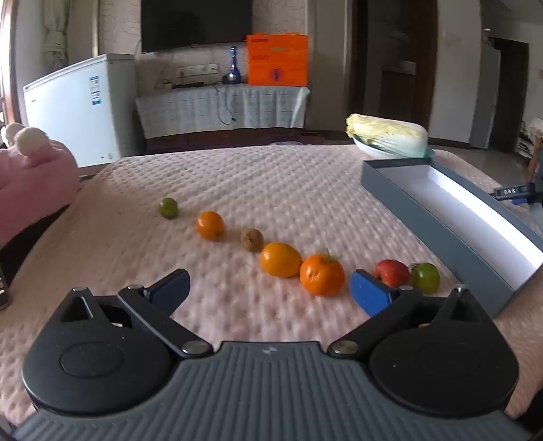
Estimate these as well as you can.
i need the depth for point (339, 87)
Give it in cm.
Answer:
197.8 cm
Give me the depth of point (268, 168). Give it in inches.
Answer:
18.2 in
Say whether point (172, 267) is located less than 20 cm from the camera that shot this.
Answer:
no
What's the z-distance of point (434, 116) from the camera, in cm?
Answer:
219.4 cm
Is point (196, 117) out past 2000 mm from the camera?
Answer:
no
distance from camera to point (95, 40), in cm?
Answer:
141.7 cm
